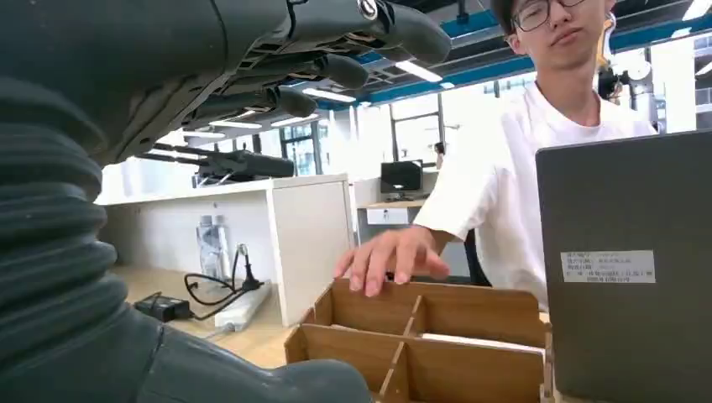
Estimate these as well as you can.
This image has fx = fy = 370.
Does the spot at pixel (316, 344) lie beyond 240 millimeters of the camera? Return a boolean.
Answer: true
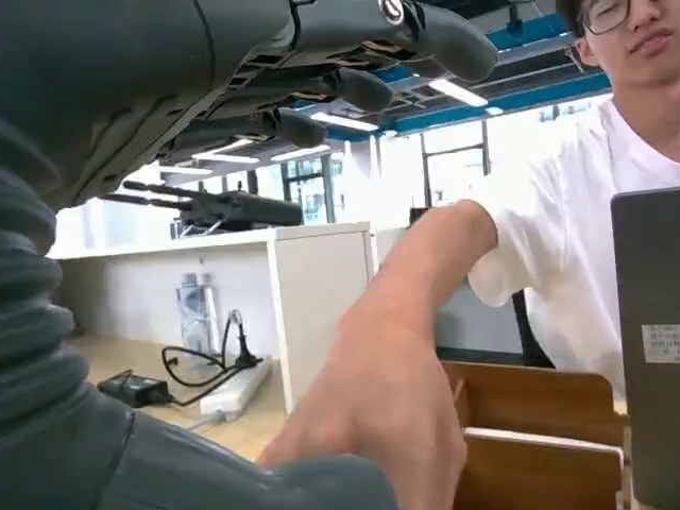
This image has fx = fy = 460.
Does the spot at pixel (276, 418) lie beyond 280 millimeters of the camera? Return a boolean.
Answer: true
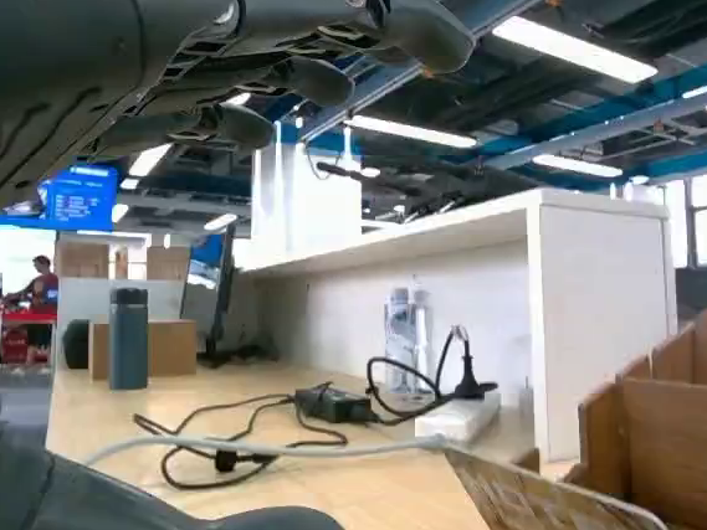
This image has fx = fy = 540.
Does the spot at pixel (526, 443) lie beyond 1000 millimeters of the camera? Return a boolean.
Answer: false
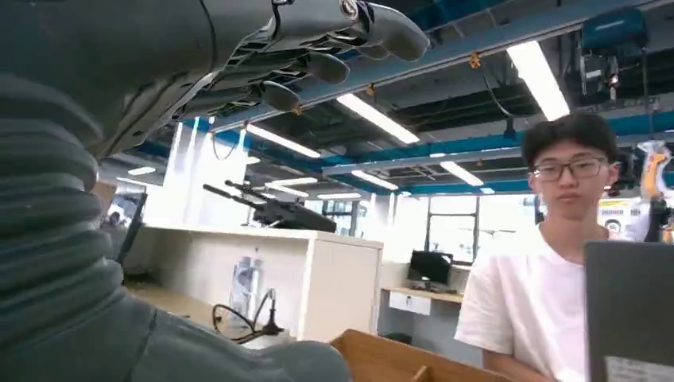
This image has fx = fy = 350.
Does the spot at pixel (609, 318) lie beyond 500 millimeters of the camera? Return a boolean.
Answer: false
